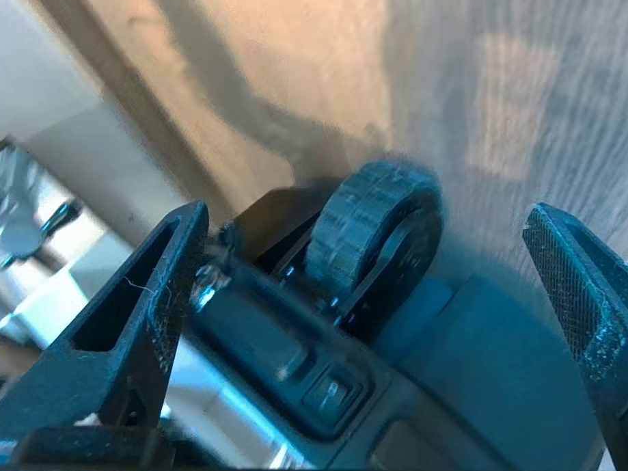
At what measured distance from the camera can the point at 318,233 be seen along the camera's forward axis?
0.37m

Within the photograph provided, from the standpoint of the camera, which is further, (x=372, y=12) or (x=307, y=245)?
(x=307, y=245)

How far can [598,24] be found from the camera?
0.20 metres

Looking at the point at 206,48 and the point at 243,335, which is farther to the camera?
the point at 206,48

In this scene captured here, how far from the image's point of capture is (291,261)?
0.38m

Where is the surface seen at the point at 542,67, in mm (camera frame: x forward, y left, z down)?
(240, -128, -94)

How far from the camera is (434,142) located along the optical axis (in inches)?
14.11

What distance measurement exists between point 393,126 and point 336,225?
104mm

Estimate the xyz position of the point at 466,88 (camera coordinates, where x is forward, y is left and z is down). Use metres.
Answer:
(0.292, -0.102, -0.099)

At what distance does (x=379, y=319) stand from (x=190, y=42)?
1.336ft

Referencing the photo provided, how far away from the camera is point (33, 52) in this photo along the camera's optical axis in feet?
2.25

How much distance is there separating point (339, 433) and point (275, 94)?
359 millimetres

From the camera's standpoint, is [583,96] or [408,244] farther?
[408,244]

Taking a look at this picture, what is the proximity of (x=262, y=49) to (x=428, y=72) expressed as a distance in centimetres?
20.3

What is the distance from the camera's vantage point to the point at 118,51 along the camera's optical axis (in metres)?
0.75

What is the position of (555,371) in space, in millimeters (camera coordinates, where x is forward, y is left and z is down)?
(356, -202, 114)

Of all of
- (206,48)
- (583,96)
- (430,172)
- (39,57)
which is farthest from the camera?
(39,57)

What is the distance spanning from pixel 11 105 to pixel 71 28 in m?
0.15

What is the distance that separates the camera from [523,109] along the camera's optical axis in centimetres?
27.0

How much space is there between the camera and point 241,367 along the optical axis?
312mm

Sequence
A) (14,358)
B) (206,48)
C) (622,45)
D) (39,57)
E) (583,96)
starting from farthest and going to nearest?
(39,57), (206,48), (14,358), (583,96), (622,45)

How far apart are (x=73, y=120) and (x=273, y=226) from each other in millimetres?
510

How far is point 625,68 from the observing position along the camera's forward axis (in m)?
0.21
